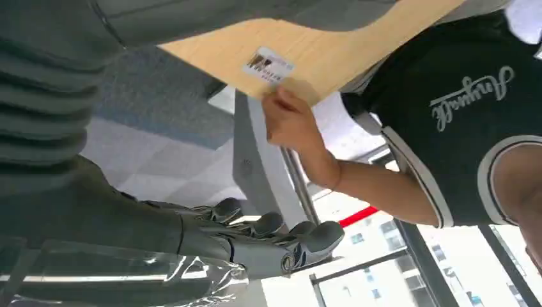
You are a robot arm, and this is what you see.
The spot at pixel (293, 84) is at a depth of 491 mm.
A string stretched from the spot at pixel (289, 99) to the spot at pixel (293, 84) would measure 27 mm.
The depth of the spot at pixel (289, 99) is 489 mm.
